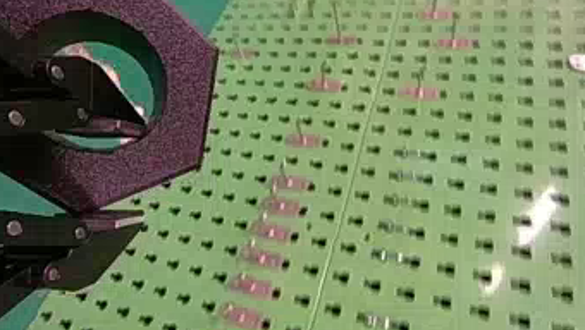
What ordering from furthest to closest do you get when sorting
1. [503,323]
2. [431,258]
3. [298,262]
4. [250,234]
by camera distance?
[250,234]
[298,262]
[431,258]
[503,323]

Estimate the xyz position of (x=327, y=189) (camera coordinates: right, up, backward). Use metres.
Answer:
(0.064, -0.045, -0.674)

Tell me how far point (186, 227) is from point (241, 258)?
0.444ft

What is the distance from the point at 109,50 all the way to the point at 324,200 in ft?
1.72

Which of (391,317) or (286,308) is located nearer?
(391,317)

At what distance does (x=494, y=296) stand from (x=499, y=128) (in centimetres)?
30.3

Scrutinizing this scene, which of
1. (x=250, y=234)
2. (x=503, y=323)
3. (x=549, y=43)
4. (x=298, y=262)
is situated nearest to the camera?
(x=503, y=323)

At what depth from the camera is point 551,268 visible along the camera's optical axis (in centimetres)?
51.4

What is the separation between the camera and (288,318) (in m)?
0.56

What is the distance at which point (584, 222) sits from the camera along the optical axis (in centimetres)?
53.8

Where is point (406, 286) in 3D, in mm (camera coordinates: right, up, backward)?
(171, -181, -549)

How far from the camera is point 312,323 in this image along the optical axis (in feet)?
1.81

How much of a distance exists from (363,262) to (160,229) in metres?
0.39

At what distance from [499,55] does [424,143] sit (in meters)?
0.27

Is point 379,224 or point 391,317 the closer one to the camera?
point 391,317

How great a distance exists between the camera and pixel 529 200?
57.8 centimetres

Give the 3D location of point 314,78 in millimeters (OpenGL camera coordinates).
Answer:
(49, 196, -844)

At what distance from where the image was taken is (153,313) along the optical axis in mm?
619

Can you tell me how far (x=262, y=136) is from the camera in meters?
0.78

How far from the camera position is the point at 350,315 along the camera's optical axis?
0.55 m

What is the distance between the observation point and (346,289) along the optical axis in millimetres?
566

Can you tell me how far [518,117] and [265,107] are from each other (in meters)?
0.50
